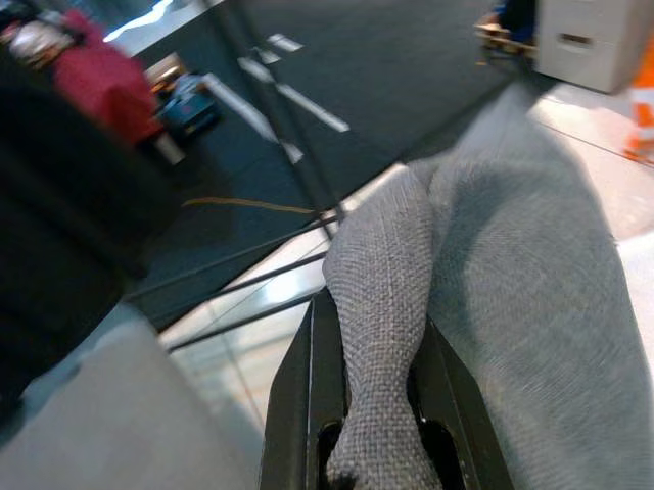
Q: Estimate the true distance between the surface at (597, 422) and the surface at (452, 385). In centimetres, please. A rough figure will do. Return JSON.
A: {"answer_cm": 4}
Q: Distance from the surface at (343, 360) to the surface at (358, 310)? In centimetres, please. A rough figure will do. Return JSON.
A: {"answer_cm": 1}
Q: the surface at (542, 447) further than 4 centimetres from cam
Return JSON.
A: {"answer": true}
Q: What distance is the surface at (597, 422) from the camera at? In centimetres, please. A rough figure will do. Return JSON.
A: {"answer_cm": 9}
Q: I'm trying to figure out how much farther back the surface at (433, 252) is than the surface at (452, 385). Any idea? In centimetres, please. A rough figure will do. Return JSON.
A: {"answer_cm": 3}
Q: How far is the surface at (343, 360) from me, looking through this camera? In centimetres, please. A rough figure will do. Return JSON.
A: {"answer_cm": 7}
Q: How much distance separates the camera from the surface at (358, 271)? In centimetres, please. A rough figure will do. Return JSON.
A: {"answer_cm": 8}
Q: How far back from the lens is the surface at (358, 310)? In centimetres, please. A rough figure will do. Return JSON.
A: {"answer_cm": 8}
